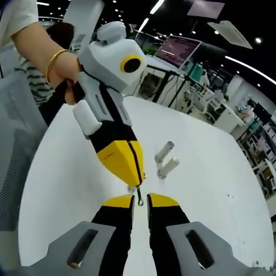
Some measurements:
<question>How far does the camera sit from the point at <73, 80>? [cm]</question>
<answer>13.0</answer>
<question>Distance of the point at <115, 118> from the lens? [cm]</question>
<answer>14.6</answer>
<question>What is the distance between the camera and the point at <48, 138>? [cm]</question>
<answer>23.3</answer>
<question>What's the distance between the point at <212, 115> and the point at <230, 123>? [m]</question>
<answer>0.718</answer>
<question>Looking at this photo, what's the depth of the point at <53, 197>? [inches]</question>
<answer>6.2</answer>
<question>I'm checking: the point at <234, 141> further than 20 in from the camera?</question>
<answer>Yes.</answer>
